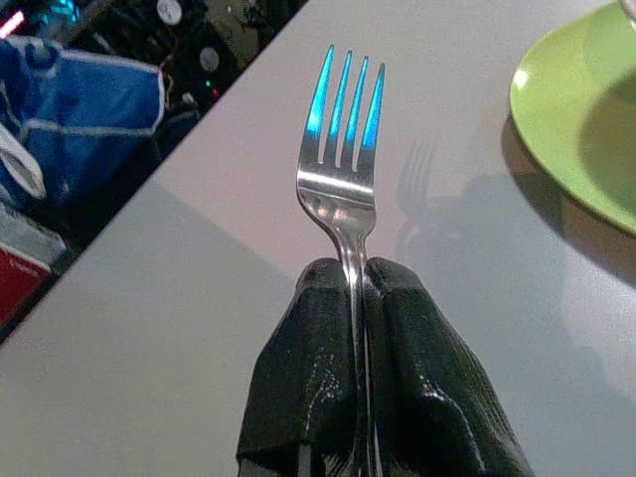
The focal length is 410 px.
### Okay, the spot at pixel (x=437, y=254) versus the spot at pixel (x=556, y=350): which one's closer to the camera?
spot at pixel (x=556, y=350)

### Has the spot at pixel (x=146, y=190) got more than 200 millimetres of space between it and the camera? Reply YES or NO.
YES

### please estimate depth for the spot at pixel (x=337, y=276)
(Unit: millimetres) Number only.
88

